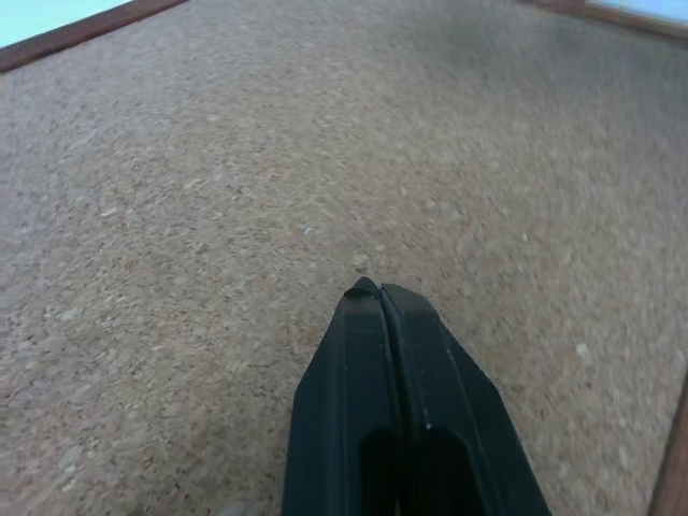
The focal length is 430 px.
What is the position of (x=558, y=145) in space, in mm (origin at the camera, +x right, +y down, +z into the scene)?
(75, -41, 149)

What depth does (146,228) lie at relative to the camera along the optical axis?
12.3cm

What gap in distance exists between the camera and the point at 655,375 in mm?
97

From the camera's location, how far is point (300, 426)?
0.064 metres

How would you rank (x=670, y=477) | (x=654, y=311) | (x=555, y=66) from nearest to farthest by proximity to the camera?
(x=670, y=477)
(x=654, y=311)
(x=555, y=66)

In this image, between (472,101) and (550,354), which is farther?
(472,101)

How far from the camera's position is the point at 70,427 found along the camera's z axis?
0.088 metres

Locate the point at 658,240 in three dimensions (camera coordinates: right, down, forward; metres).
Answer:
(0.090, -0.006, 0.122)

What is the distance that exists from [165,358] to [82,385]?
1.8 cm

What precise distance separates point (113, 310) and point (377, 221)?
7.5 centimetres

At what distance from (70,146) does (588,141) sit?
18.4cm

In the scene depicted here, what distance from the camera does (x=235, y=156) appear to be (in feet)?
0.471

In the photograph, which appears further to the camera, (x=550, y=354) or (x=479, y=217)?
(x=479, y=217)

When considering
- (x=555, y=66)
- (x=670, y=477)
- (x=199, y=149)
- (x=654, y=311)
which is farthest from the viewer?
(x=555, y=66)

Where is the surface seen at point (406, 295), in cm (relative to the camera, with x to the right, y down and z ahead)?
(1.3, 0.7, 9.1)

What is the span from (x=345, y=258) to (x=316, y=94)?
0.276 ft

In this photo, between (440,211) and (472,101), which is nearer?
(440,211)

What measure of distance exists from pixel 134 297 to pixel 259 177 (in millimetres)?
53

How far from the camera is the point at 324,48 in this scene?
0.191 meters

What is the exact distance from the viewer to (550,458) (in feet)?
0.281

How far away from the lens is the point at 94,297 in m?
0.108

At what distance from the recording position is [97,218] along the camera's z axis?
0.126m

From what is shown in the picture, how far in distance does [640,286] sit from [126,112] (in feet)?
0.592
